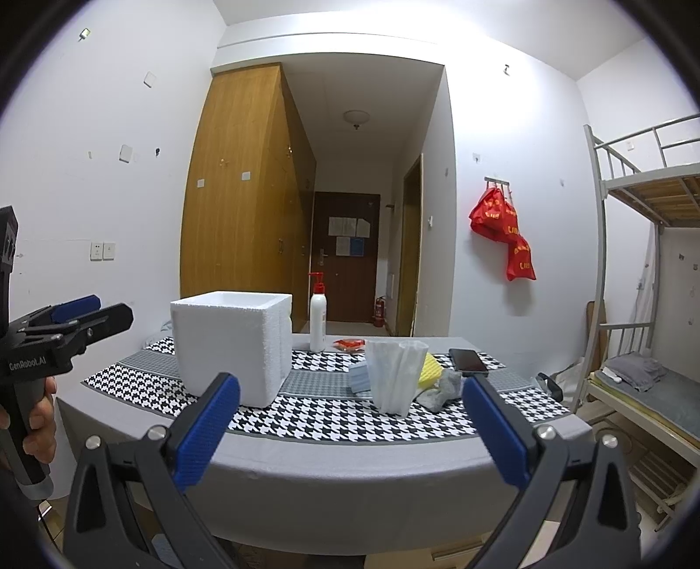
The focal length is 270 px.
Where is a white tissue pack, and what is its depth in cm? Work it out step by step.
Pixel: (396, 377)
Opposite edges: (367, 370), (418, 379)
Size in the image = √((418 − 367)² + (379 − 370)²) = 52 px
Real size ≈ 8.0 cm
Distance from the camera = focal length × real size / size in the image = 270 × 8.0 / 52 = 41.5 cm
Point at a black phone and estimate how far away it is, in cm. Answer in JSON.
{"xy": [468, 360], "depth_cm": 59.6}
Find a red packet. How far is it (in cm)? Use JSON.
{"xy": [348, 345], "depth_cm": 68.3}
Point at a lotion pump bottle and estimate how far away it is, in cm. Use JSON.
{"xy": [317, 321], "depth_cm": 65.7}
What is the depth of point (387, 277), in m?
4.124
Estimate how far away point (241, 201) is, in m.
1.587
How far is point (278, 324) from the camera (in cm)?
43.1
